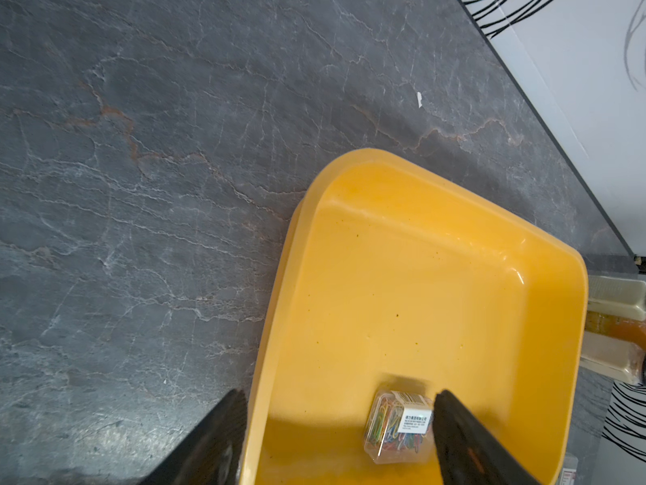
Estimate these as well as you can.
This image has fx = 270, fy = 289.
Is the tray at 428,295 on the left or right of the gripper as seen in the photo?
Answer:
right
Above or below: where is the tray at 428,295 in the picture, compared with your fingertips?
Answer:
Above.
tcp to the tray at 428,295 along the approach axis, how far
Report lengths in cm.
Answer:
Approx. 16.4 centimeters.
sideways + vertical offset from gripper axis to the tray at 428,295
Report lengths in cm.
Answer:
Right 9.0 centimeters, then down 8.1 centimeters.
